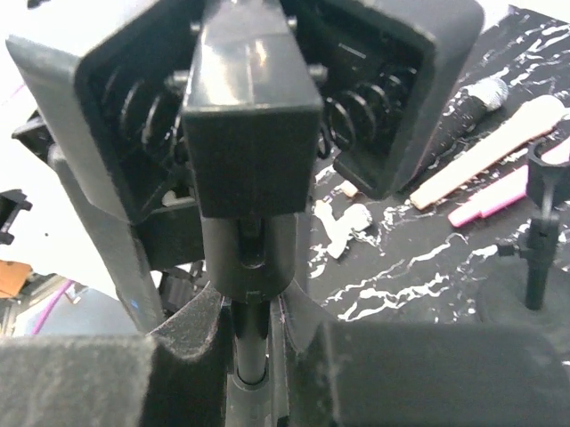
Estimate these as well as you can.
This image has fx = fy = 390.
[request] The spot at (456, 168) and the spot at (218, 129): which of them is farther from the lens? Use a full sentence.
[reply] Out of the spot at (456, 168) and the spot at (218, 129), the one further from the camera is the spot at (456, 168).
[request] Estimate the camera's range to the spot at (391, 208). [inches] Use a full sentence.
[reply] The camera sees the spot at (391, 208) at a depth of 24.2 in.
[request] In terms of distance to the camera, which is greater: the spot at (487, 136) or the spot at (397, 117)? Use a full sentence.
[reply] Of the pair the spot at (487, 136) and the spot at (397, 117), the one farther out is the spot at (487, 136).
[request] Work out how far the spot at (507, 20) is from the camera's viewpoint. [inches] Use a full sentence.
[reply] From the lens, the spot at (507, 20) is about 29.4 in away.
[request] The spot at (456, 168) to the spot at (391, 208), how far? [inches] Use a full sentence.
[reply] The actual distance between the spot at (456, 168) and the spot at (391, 208) is close to 4.3 in.
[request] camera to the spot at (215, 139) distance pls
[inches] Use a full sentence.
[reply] The photo places the spot at (215, 139) at a depth of 2.4 in.
